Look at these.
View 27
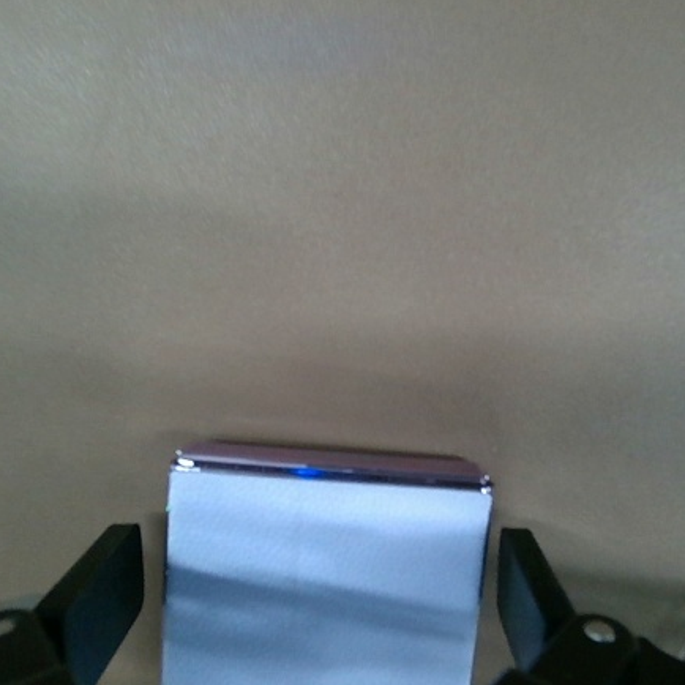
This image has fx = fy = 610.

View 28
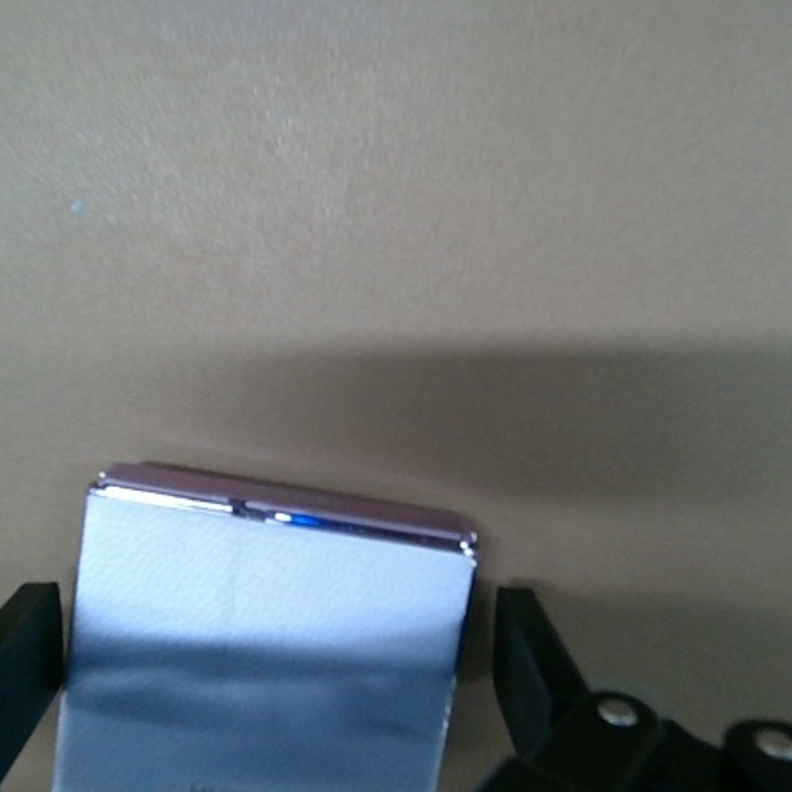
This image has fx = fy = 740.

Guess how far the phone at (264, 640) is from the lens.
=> Roughly 14 cm.
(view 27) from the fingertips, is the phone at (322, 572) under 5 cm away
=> Yes.
